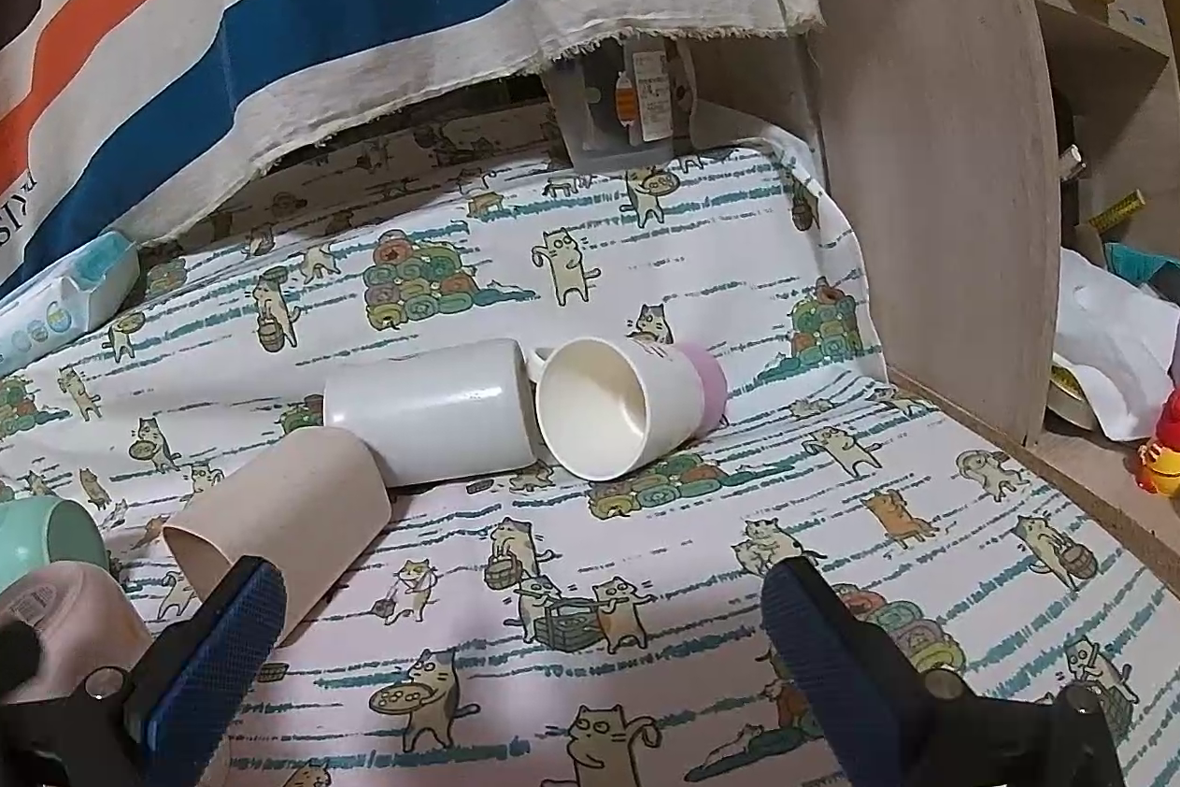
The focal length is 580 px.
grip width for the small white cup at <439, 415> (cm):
10.0
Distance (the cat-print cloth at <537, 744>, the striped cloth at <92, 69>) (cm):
53.4
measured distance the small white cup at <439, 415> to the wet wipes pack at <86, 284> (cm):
31.7
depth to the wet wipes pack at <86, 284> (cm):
34.7
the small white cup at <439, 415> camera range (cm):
30.6
